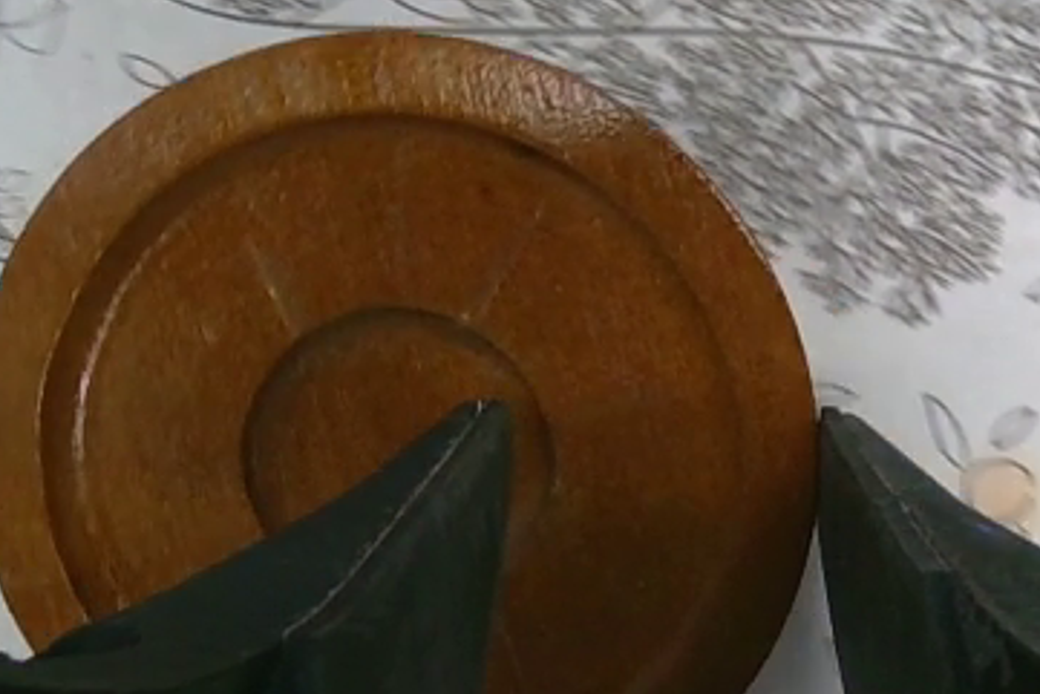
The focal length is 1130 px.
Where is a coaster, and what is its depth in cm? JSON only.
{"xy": [338, 240], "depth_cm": 14.2}
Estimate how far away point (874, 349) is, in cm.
15.3
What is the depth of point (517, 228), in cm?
14.1
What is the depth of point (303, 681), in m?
0.069
